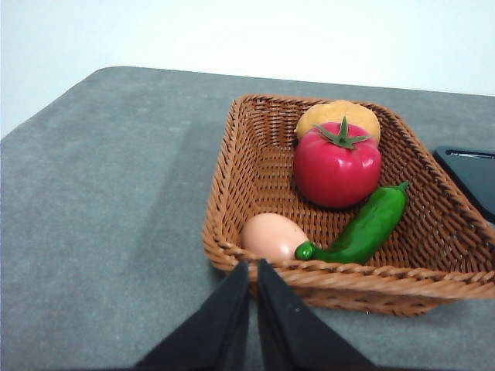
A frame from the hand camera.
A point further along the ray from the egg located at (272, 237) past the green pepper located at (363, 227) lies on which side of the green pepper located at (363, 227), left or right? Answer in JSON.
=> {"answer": "right"}
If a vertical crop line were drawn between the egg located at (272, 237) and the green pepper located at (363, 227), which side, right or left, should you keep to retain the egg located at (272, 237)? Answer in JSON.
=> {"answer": "left"}
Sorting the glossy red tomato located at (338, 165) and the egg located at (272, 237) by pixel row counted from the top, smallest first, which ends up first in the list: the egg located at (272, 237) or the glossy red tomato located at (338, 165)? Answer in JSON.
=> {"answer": "the glossy red tomato"}
